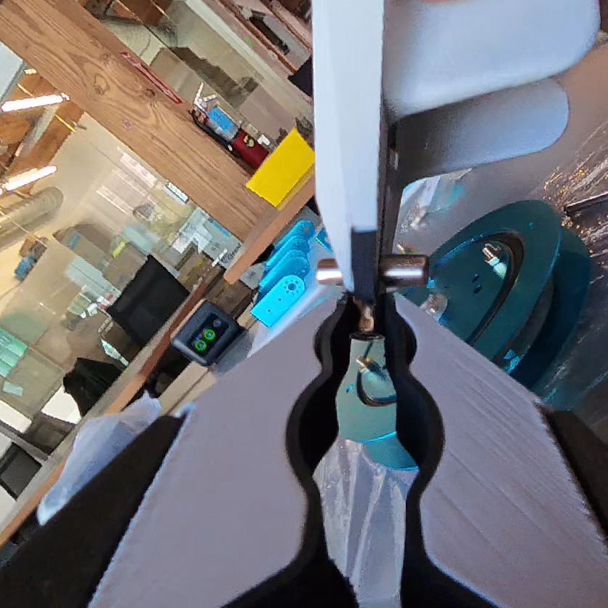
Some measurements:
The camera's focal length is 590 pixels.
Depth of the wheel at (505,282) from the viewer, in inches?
7.9 in
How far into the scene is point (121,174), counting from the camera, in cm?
465.7 cm
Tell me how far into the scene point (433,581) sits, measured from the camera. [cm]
6.6 cm
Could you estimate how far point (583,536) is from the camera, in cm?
6.8 cm
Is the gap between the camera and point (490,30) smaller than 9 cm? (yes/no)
No
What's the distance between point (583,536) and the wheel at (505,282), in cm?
14.1 cm
